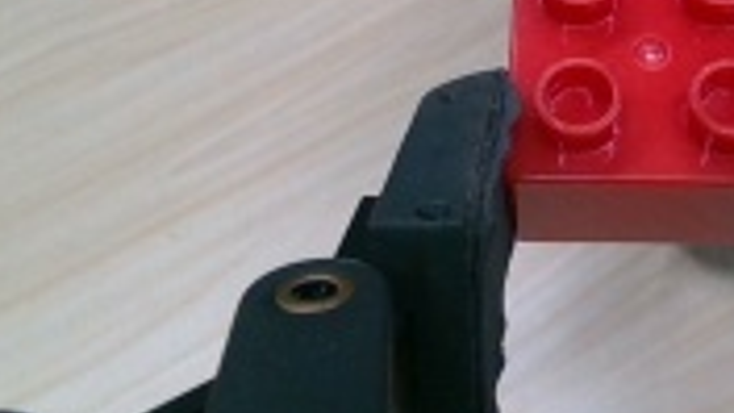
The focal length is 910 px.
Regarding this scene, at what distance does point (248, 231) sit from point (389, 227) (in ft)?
0.79

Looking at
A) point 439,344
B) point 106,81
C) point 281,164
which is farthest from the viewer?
point 106,81

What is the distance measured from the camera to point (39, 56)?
1.290 feet

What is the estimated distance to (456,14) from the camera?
1.131 ft

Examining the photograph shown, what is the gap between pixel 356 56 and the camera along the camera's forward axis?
1.135ft

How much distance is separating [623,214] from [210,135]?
0.851 feet

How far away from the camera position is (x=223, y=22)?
0.38m

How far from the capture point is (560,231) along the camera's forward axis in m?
0.10

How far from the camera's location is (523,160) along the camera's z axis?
0.10 meters

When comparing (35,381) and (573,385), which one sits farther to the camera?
(35,381)

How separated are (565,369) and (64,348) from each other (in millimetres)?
153

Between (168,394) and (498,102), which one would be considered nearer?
(498,102)

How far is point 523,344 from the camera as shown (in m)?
0.26

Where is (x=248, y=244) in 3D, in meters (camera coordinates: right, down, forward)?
(-0.036, 0.011, 0.310)

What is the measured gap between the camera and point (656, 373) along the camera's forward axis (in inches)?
9.64

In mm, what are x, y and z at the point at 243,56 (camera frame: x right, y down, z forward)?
(-45, -58, 362)

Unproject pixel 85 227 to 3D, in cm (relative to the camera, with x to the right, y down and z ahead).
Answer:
(-9.1, 0.6, 33.4)

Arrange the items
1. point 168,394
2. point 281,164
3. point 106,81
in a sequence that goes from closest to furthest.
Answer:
point 168,394 → point 281,164 → point 106,81

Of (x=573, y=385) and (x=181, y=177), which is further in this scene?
(x=181, y=177)

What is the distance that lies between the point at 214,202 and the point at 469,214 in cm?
25.4

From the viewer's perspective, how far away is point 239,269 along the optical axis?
0.30m

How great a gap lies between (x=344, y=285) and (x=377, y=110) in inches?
10.08

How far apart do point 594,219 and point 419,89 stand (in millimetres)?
232
